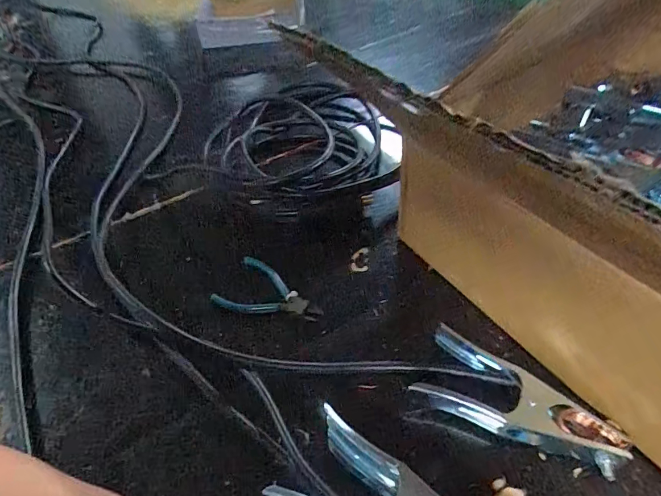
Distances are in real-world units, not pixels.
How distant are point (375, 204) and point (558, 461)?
0.333 meters

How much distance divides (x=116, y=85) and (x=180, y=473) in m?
0.900

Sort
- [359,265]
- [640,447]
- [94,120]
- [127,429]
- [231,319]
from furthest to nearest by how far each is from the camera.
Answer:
[94,120]
[359,265]
[231,319]
[127,429]
[640,447]

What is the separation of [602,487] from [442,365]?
0.145 metres

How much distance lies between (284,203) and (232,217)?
8.2 cm

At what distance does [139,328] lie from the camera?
1.392ft

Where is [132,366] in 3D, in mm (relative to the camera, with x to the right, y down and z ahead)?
(-197, 118, 414)

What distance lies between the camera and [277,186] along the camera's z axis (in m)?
0.523

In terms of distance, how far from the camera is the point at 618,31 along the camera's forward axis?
49.0cm

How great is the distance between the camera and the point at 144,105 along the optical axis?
3.023 feet

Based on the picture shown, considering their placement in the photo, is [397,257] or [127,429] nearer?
[127,429]

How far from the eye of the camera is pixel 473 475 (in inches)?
13.15

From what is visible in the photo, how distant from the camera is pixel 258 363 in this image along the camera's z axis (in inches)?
15.26

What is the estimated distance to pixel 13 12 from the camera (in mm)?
1311

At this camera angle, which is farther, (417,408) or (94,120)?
(94,120)

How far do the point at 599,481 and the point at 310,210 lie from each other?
1.302 feet

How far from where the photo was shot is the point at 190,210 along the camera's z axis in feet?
1.886

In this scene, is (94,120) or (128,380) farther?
(94,120)

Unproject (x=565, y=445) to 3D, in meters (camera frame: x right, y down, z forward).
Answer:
(0.190, 0.159, 0.334)

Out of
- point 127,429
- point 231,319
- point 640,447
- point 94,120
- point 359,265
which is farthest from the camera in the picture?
point 94,120

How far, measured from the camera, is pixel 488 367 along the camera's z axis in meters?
0.380

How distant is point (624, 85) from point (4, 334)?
2.512 feet

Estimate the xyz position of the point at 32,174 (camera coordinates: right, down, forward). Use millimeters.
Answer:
(-518, -127, 721)
